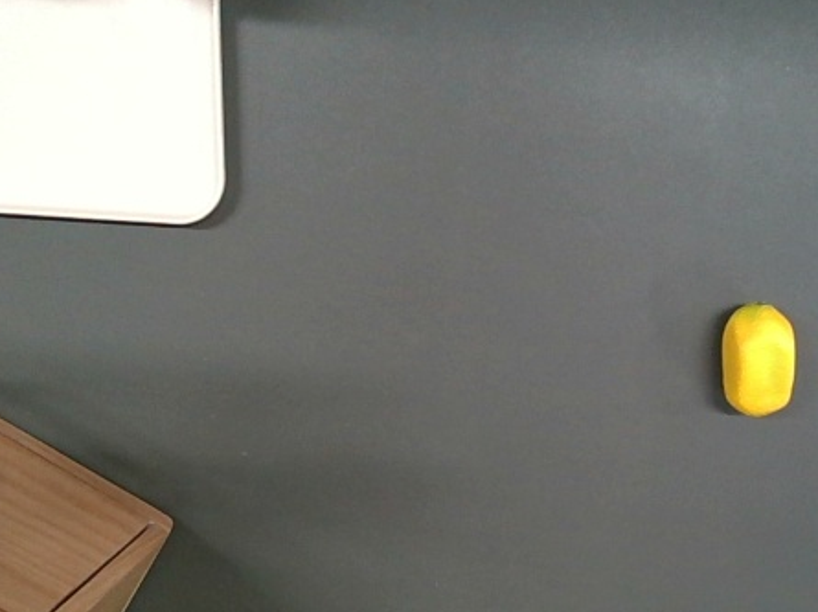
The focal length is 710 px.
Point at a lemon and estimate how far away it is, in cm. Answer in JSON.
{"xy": [760, 359], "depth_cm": 48.7}
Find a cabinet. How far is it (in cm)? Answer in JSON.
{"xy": [11, 576], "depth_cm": 43.5}
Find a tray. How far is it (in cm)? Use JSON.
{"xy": [105, 114], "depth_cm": 49.4}
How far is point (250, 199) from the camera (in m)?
0.509
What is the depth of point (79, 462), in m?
0.566
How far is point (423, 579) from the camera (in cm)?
58.8
